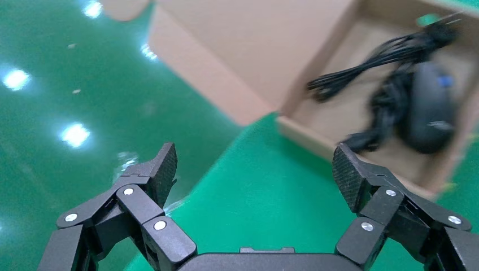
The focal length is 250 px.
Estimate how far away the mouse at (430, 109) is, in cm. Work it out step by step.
Real size ≈ 9.2 cm
Edges: (418, 151), (443, 70)
Size in the image = √((443 − 418)² + (151 − 70)²) = 85 px
Distance from the camera = focal length × real size ÷ size in the image = 250 × 9.2 ÷ 85 = 27.1 cm
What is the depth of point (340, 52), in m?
0.336
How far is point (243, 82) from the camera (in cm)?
28.0
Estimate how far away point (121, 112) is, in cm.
40.1
